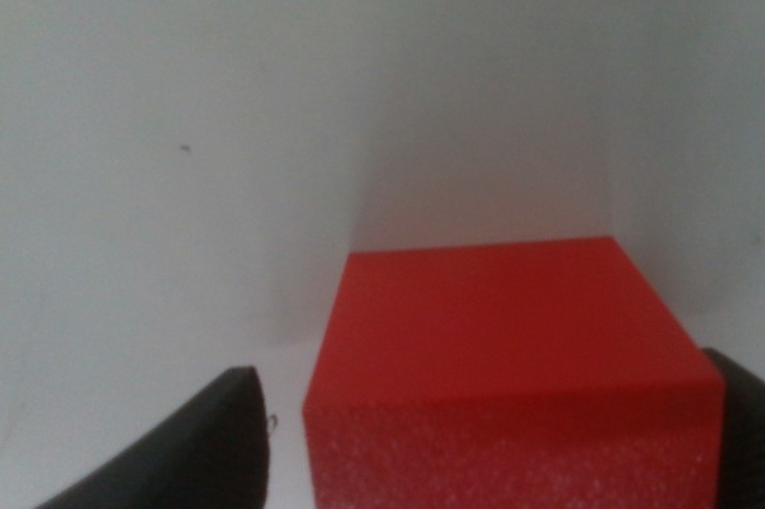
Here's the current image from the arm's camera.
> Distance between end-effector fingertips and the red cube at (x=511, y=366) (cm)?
~2.7 centimetres.
